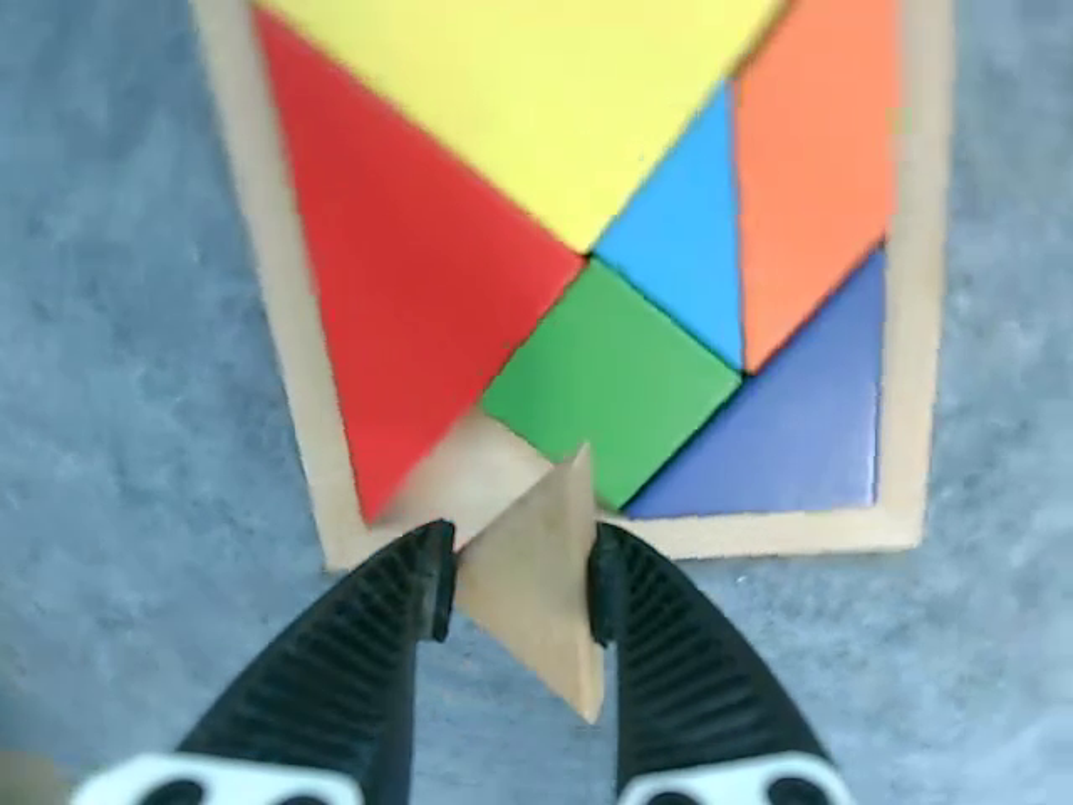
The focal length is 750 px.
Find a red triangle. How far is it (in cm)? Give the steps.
Location: (438, 275)
Endpoints: (312, 264), (527, 218)
Apparent span = √((527 - 312)² + (264 - 218)²) = 220 px
Actual span ≈ 4.0 cm
Depth = focal length × actual span / apparent span = 750 × 4.0 / 220 = 13.6 cm
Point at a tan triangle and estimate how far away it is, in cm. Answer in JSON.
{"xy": [523, 566], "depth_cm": 12.0}
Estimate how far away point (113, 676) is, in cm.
18.1
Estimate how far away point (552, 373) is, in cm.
14.0
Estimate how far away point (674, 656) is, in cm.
9.5
